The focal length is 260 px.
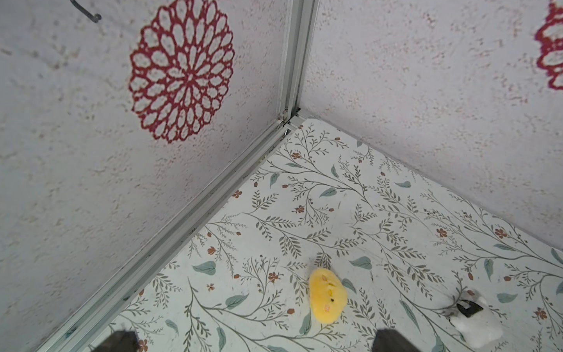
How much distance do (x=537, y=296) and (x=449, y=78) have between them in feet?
1.024

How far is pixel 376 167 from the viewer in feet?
1.616

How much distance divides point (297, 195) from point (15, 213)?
0.348 metres

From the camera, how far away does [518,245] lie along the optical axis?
0.425m

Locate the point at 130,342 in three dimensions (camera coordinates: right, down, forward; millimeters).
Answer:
(-51, 52, 81)

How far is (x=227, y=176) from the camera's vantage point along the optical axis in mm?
503

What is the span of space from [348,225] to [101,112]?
354 millimetres

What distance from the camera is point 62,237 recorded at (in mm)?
279

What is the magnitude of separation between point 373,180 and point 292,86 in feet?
0.811

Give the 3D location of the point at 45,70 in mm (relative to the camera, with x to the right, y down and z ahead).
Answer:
(-191, -80, 204)

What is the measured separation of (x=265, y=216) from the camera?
0.411 metres

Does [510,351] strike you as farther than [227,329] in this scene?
Yes

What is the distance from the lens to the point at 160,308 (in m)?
0.316

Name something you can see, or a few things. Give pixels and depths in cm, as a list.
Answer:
- small yellow toy (327, 296): 32.3 cm

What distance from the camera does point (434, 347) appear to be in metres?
0.327

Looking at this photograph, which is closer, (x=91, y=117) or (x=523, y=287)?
(x=91, y=117)

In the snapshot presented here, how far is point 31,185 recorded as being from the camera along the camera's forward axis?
0.754 ft

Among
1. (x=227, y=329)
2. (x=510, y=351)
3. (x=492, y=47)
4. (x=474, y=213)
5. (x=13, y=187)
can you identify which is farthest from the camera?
(x=474, y=213)
